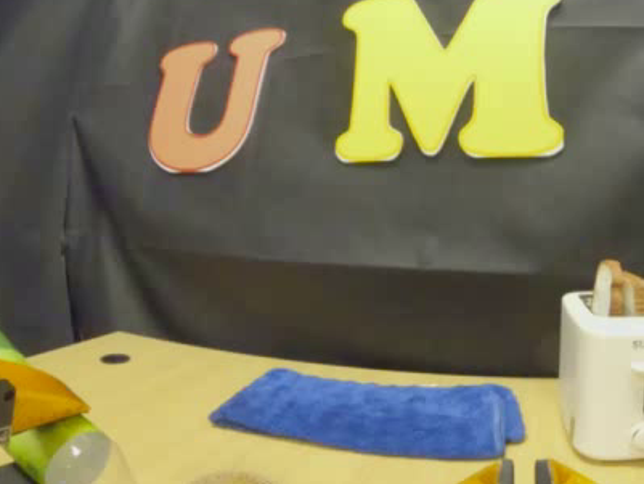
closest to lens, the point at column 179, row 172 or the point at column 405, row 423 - the point at column 405, row 423
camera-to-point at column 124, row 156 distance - 104.9 cm
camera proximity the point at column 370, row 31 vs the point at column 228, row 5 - the point at column 370, row 31
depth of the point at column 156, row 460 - 50.5 cm
